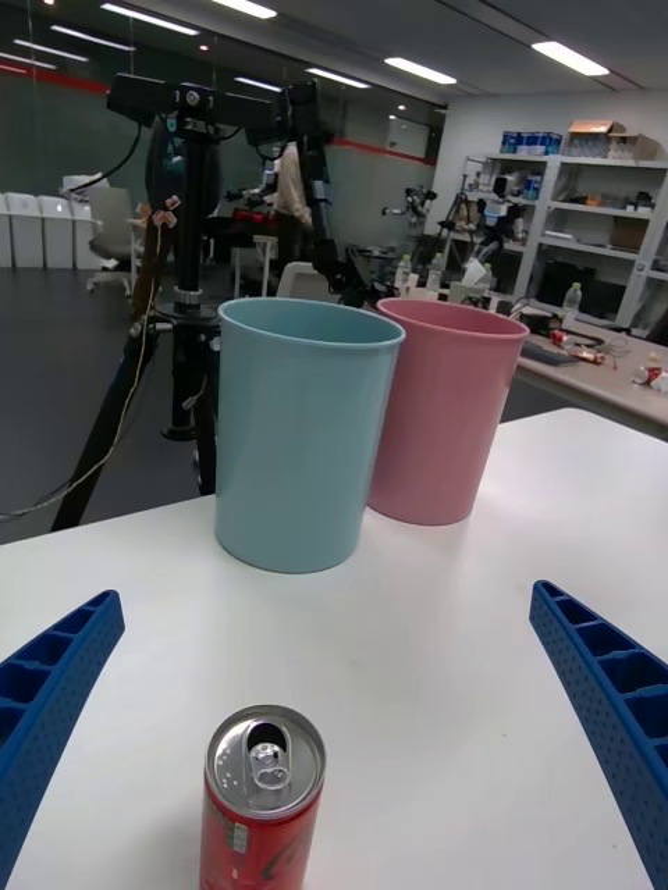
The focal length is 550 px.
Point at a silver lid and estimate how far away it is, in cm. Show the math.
Position in the image: (260, 761)
Edges: (206, 762), (324, 762)
Span in pixels = 324 − 206 = 118 px
Physical span ≈ 5.1 cm
Depth = focal length × physical span ÷ span in pixels = 550 × 5.1 ÷ 118 = 23.8 cm
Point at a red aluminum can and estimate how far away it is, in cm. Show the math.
Position in the image: (263, 783)
Edges: (205, 796), (317, 801)
Span in pixels = √((317 − 205)² + (801 − 796)²) = 112 px
Physical span ≈ 4.6 cm
Depth = focal length × physical span ÷ span in pixels = 550 × 4.6 ÷ 112 = 22.6 cm
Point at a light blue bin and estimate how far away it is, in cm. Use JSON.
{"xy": [302, 409], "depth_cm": 43.1}
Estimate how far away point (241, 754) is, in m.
0.23
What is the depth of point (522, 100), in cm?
699.3
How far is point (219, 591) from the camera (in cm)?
47.4
